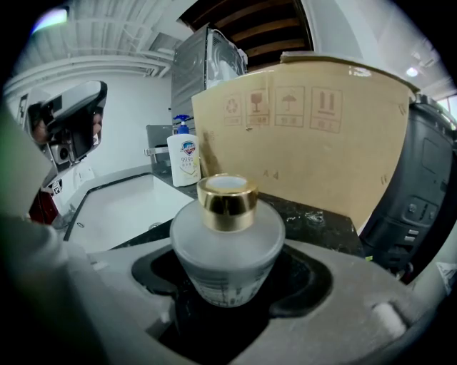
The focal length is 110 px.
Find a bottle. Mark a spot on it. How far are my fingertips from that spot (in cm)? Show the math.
Where the fingertips would meet: pixel (223, 231), depth: about 10.7 cm
Bottle: pixel (183, 145), depth: about 26.5 cm
Ahead = object depth - fingertip depth = 26.5 - 10.7 = 15.8 cm
Right of the fingertips: about -11.7 cm
Down from the fingertips: about -15.0 cm
Distance = sqrt(ahead^2 + right^2 + down^2) = sqrt(15.8^2 + (-11.7)^2 + (-15.0)^2) = 24.7 cm
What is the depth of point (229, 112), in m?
0.223
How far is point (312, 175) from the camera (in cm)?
16.7
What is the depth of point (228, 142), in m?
0.264
